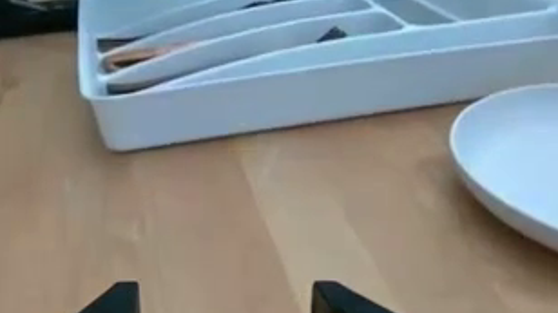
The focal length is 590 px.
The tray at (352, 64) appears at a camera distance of 17 in.
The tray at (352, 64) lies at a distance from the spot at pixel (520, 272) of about 7 in.
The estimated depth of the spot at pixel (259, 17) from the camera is 22 in.
